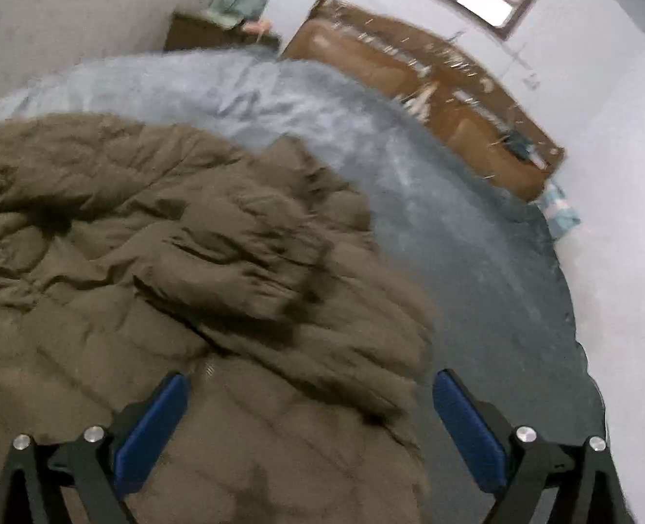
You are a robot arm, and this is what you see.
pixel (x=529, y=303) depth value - 759mm.
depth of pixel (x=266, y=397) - 205mm.
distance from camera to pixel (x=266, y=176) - 319mm.
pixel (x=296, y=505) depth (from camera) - 152mm.
